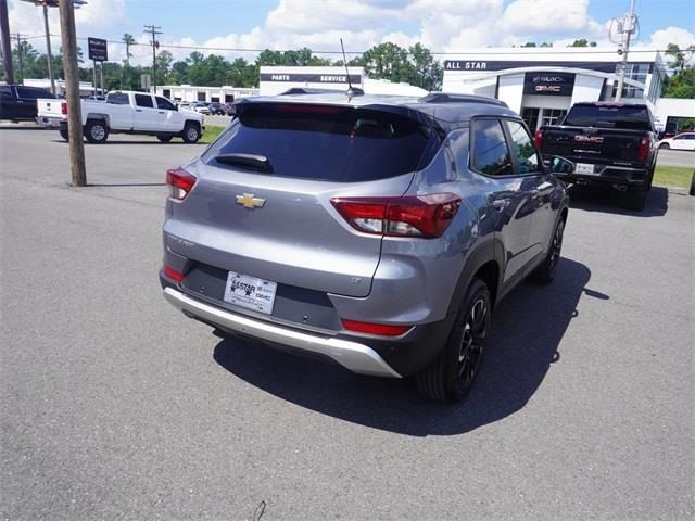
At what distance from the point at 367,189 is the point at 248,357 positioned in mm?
1769

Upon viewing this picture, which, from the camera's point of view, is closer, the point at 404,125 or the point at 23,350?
the point at 404,125

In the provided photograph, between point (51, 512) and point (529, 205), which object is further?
point (529, 205)

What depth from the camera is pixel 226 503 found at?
97.0 inches

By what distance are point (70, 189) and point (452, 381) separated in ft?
30.6

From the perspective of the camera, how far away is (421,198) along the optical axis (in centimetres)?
275

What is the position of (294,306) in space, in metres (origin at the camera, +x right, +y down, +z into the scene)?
(-0.28, 0.24, 2.88)

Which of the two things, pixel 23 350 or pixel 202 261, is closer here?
pixel 202 261

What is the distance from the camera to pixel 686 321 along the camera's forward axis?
509cm

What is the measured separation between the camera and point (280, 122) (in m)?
3.21

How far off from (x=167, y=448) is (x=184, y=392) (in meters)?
0.59

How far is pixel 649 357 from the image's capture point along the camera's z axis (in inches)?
168

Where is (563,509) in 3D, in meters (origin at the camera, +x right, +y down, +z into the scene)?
(1.01, 1.17, 2.54)

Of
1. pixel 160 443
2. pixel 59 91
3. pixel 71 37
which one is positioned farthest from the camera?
pixel 59 91

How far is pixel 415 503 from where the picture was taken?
2537 mm

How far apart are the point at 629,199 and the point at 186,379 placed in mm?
10324

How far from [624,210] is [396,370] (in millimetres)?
9987

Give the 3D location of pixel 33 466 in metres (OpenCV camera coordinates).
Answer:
(-1.53, 1.00, 2.64)

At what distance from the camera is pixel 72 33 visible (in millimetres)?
9828

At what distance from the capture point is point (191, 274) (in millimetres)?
3305

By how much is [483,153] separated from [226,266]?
73.4 inches

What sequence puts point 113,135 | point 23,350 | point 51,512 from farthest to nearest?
1. point 113,135
2. point 23,350
3. point 51,512

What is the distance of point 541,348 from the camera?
4.32m
